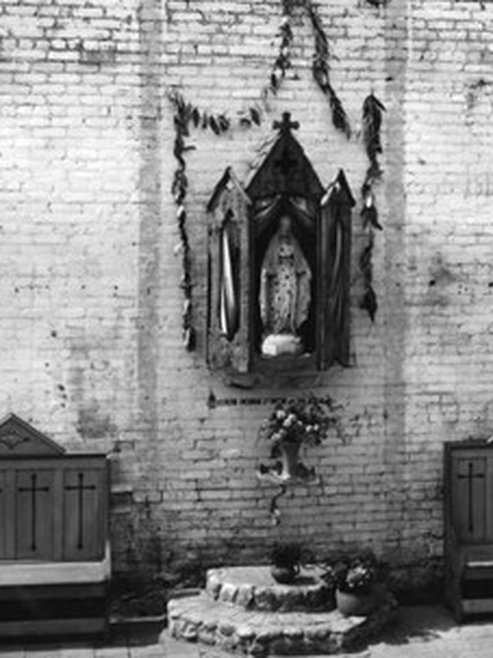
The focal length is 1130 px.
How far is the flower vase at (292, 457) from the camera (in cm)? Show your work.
Opposite edges: (292, 441), (294, 479)
Physical size: about 24.0 cm
Apparent size = sqrt((294 - 292)^2 + (479 - 441)^2) = 38 px
Depth = focal length * physical size / apparent size = 1130 * 24.0 / 38 = 713.7 cm
